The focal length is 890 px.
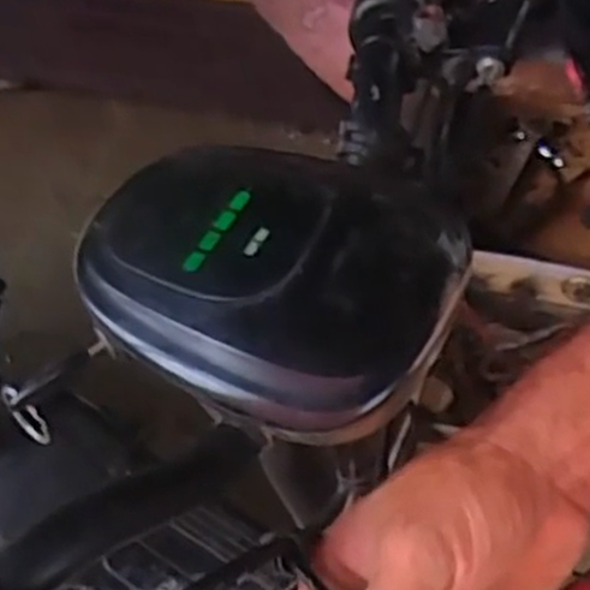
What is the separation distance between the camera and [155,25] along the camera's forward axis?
65.56 inches

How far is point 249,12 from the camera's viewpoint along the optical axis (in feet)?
5.144

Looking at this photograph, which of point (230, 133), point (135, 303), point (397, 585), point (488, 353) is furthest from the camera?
point (230, 133)

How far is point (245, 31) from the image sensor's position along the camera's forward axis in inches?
63.15

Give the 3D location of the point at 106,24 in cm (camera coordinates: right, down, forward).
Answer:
(-36.0, -51.6, 168.6)

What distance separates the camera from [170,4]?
163.6cm

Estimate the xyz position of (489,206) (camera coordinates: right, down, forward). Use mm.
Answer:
(228, -105, 1054)

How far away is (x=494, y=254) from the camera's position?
941mm

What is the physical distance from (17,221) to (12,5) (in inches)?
17.24

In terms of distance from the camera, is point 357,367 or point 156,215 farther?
point 156,215

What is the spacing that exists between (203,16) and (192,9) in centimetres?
2.3

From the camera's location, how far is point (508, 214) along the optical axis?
3.418 ft

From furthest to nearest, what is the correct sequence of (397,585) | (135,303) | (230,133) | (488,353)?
(230,133) → (488,353) → (135,303) → (397,585)

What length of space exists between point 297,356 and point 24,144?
75.06 inches

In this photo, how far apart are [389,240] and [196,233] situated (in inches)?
2.95

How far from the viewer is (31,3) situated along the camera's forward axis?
1.699 metres

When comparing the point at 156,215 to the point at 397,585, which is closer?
the point at 397,585

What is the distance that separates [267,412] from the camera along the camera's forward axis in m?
0.306

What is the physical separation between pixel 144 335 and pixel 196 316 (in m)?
0.022

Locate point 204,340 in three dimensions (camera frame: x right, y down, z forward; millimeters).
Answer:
(-32, 16, 316)

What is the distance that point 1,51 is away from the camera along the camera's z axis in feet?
6.082

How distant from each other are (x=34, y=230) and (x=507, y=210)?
94.8 cm

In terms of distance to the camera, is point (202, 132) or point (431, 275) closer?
point (431, 275)
